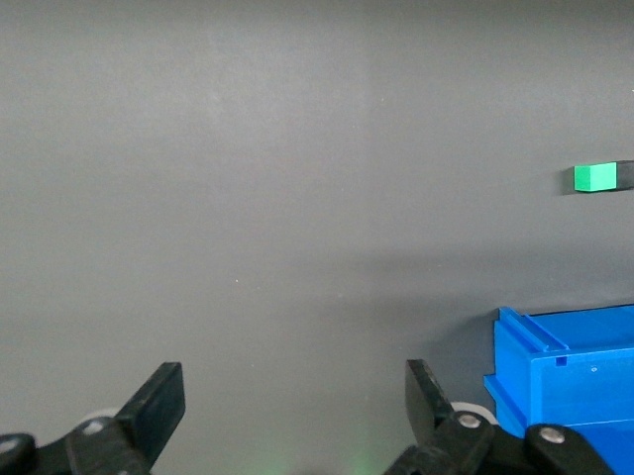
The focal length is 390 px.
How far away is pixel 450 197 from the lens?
55.7 centimetres

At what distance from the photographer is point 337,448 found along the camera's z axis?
2.134ft

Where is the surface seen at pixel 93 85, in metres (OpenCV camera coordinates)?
(-0.316, -0.218, 0.530)

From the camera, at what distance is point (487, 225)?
565 millimetres

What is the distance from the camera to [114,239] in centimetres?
57.7

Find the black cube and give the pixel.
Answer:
(624,176)

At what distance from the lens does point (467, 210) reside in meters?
0.561

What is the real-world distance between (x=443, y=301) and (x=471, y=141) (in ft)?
0.790

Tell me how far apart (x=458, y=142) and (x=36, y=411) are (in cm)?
80.4

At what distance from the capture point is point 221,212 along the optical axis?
567 mm

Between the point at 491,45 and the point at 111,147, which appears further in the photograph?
the point at 111,147

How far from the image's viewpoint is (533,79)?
1.708 feet

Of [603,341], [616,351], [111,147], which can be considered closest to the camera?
[616,351]

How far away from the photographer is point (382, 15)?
0.506 metres

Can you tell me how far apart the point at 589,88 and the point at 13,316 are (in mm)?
924

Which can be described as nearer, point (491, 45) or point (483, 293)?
point (491, 45)

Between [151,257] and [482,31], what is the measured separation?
57.0 cm

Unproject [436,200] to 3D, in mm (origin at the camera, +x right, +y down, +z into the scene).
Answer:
(169, -60, 558)

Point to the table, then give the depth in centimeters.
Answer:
(296, 401), 63.2 centimeters
